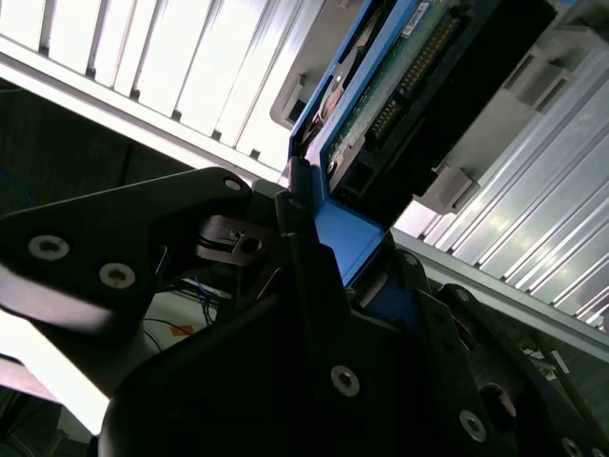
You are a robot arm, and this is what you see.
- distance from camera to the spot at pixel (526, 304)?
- 45.7 cm.
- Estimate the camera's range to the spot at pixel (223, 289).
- 121.8 cm.
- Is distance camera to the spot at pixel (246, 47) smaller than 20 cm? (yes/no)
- No.
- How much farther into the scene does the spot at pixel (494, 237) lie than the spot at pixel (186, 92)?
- 7.0 cm.
